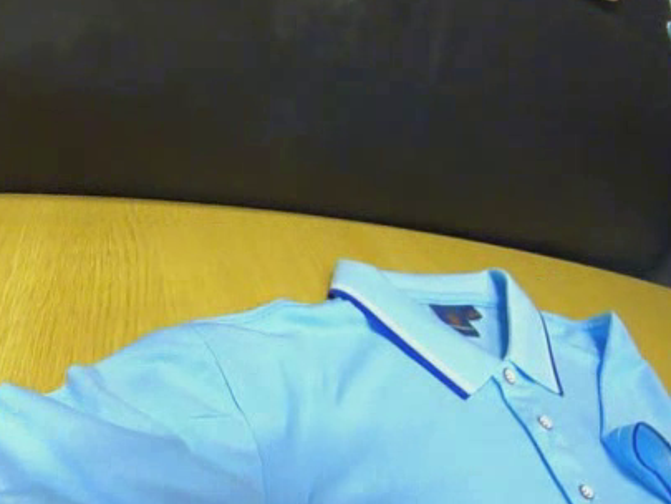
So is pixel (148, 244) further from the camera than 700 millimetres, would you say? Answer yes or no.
No
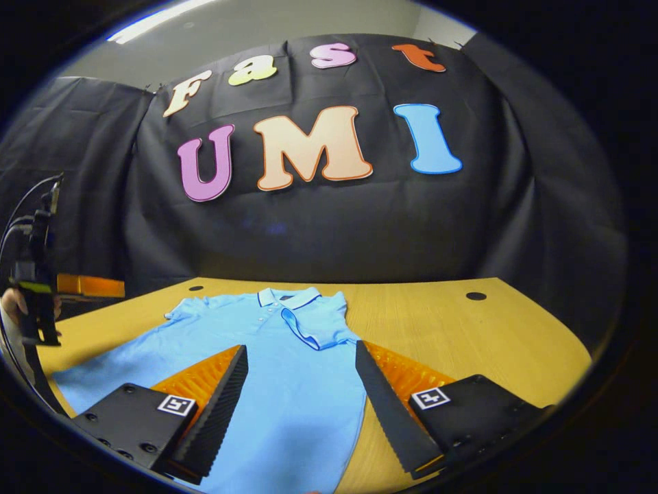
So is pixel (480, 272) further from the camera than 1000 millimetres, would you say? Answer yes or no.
No
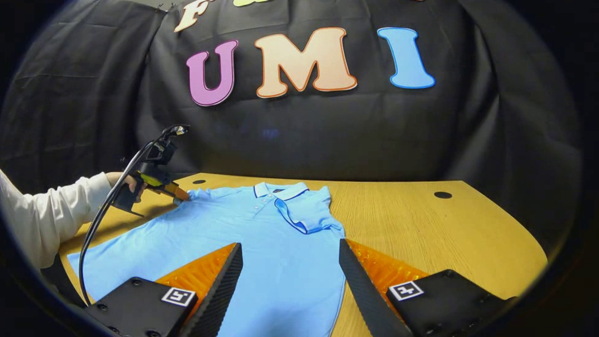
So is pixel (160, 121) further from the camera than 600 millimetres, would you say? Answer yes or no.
Yes
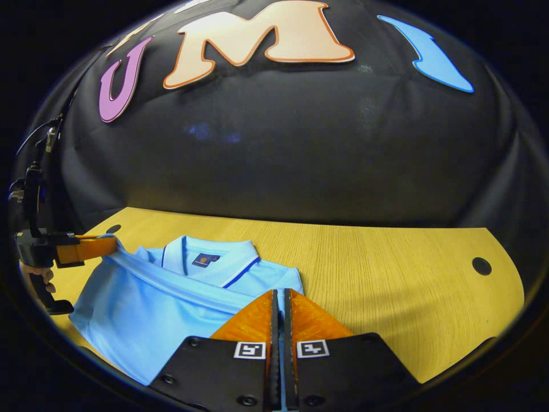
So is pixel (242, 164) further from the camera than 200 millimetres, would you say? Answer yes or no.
Yes
